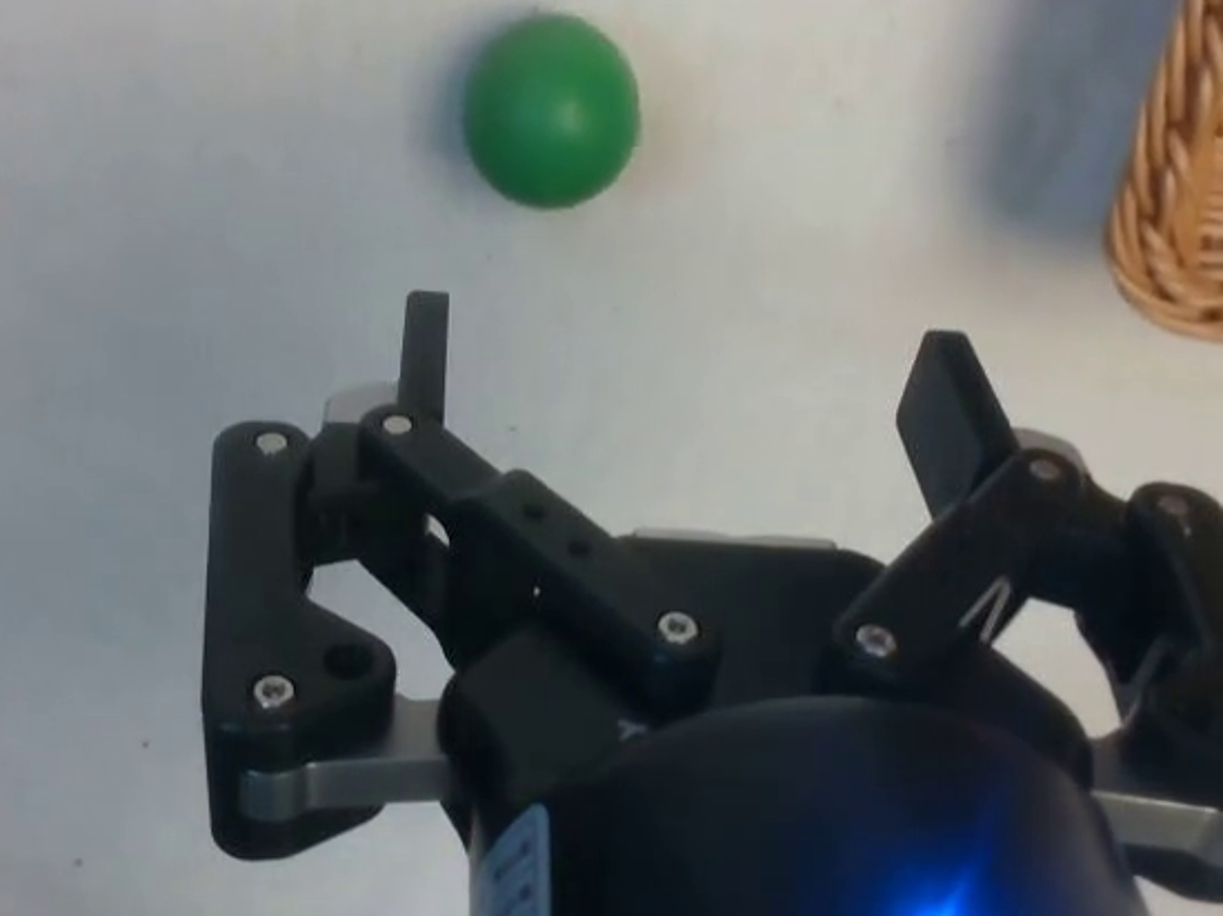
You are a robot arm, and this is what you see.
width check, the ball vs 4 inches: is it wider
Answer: no
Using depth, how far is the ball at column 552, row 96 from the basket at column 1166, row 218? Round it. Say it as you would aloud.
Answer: five inches
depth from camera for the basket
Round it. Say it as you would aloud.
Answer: twelve inches
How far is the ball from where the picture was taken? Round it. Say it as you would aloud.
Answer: twelve inches
